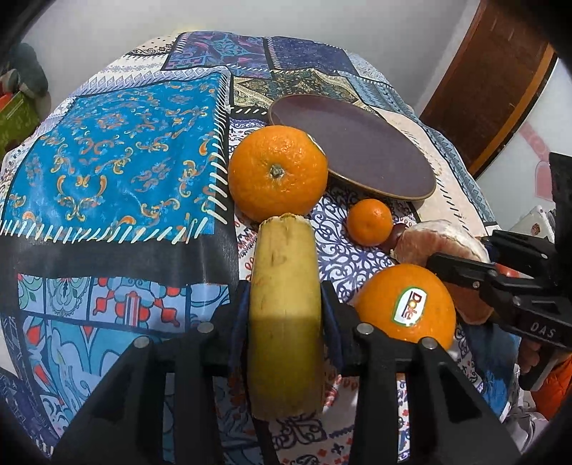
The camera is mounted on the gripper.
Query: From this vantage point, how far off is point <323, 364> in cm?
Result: 8.7cm
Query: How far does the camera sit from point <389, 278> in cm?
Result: 10.0cm
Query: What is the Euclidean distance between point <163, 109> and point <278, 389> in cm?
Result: 26.3cm
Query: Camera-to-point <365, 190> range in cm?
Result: 15.1cm
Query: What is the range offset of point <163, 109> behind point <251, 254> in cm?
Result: 5.6cm
